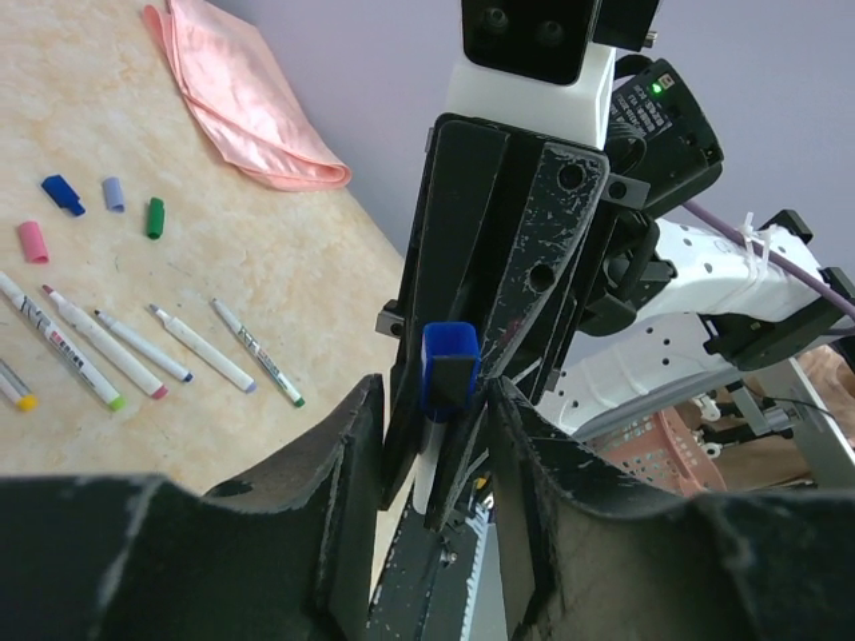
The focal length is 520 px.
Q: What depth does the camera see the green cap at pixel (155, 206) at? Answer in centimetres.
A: The z-distance from the camera to the green cap at pixel (155, 206) is 47.7 centimetres.
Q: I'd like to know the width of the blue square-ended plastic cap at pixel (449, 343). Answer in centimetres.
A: A grasp on the blue square-ended plastic cap at pixel (449, 343) requires a jaw opening of about 1.3 centimetres.
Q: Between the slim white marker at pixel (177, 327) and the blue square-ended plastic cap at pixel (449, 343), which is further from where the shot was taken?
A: Between the slim white marker at pixel (177, 327) and the blue square-ended plastic cap at pixel (449, 343), the one that lies farther from the camera is the slim white marker.
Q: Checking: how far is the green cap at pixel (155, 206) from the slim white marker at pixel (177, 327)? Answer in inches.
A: The direct distance between the green cap at pixel (155, 206) and the slim white marker at pixel (177, 327) works out to 4.9 inches.
